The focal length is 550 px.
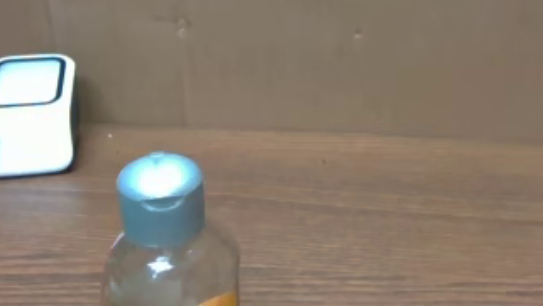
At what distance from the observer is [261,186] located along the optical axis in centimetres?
51.7

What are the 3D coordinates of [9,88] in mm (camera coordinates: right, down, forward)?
(-258, -63, 545)

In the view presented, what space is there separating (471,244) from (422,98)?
0.692ft

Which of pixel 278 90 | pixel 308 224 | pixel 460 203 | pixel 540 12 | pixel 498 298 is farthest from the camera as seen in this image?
pixel 278 90

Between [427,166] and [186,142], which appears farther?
[186,142]

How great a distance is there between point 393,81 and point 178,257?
1.437 ft

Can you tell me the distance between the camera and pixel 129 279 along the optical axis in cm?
20.8

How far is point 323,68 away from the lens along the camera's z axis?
59.8cm

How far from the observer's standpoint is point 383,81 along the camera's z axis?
59.4 centimetres

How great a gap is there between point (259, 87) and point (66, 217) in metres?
0.25

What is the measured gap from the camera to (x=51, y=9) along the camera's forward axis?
0.61 metres

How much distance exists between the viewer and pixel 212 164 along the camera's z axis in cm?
55.8

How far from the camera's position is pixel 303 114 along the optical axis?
0.62m

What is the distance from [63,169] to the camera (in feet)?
1.78

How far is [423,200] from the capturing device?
1.616ft

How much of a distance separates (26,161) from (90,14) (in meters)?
0.18

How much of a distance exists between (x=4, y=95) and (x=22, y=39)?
12.4cm

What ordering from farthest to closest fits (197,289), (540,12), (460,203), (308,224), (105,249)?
(540,12)
(460,203)
(308,224)
(105,249)
(197,289)

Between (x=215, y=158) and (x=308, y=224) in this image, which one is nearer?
(x=308, y=224)

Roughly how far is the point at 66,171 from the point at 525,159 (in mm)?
468

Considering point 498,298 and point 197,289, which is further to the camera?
point 498,298

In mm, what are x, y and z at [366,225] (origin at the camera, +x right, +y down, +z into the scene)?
(79, 61, 456)

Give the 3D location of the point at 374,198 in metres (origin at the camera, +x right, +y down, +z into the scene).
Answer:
(0.094, 0.041, 0.496)
